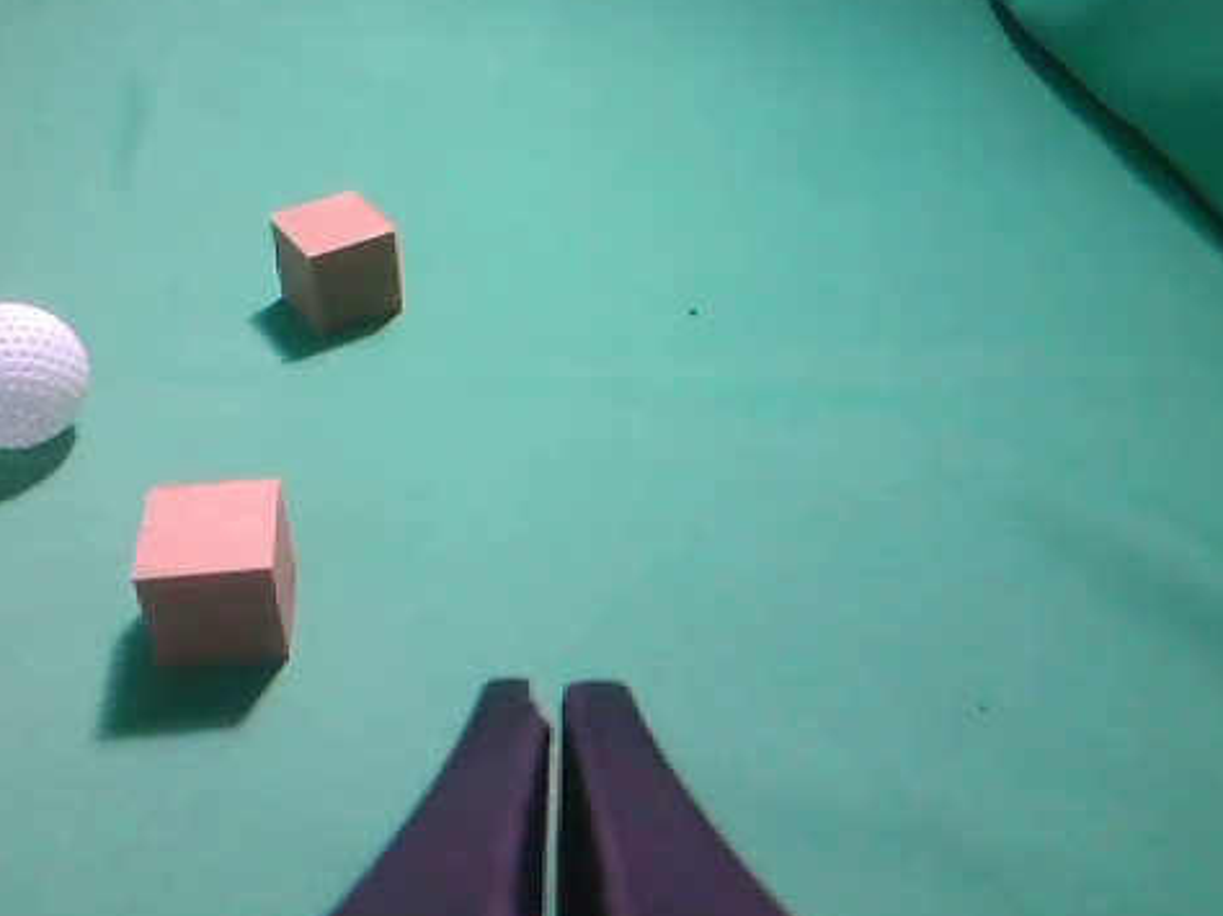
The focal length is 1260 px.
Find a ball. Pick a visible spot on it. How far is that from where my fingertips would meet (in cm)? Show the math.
Where the fingertips would meet: pixel (543, 657), depth ≈ 12.1 cm
Ball: pixel (11, 372), depth ≈ 33.0 cm
Forward = object depth − fingertip depth = 33.0 − 12.1 = 20.9 cm
Right of the fingertips ≈ -14.0 cm
Down from the fingertips ≈ -3.0 cm
Total distance = √(forward² + right² + down²) = √(20.9² + (-14.0)² + (-3.0)²) = 25.3 cm
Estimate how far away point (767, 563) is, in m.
0.318
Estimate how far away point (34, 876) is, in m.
0.248
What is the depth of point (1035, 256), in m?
0.438
